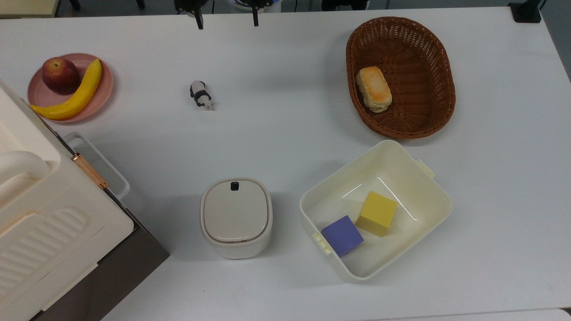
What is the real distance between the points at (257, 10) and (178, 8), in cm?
12.2
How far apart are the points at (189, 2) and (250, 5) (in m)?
0.096
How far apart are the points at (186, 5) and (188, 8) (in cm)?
0.8
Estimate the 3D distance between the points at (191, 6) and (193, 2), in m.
0.007
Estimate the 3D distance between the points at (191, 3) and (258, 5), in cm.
10.6
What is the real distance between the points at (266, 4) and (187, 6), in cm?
12.5
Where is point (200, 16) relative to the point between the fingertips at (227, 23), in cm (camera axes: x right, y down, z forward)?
-4.3, -0.8, -1.3
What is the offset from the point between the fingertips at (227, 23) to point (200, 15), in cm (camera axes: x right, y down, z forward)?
-4.3, -0.6, -1.8
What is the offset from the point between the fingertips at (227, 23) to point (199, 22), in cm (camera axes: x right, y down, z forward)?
-4.3, 0.5, -2.1
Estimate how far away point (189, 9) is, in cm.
62.4
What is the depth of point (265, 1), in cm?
61.8
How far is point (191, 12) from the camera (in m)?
0.630
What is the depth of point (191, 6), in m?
0.620
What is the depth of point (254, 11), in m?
0.638
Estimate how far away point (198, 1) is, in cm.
60.5
